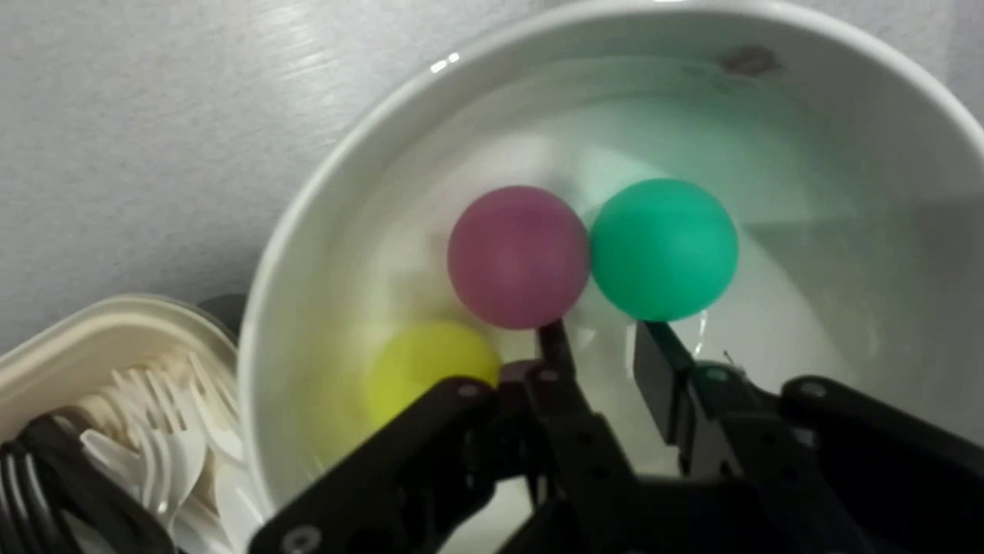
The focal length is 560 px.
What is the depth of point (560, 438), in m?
0.10
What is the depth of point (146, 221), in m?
0.18
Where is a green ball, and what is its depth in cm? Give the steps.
Location: (663, 251)
Endpoints: (591, 254), (738, 245)
Size in pixels = √((738 - 591)² + (254 - 245)²) = 147 px
True size ≈ 3.8 cm
Depth = focal length · true size / size in pixels = 560 · 3.8 / 147 = 14.5 cm
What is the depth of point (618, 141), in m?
0.16
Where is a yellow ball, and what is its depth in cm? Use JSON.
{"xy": [431, 361], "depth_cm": 15.6}
